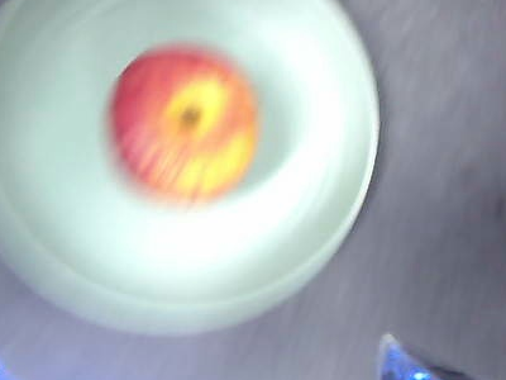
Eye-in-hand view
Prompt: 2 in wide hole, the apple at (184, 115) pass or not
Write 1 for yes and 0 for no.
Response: 0

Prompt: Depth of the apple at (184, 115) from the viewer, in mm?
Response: 241 mm

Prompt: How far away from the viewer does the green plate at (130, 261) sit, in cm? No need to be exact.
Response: 30 cm

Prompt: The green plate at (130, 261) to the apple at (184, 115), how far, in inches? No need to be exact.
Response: 4 in

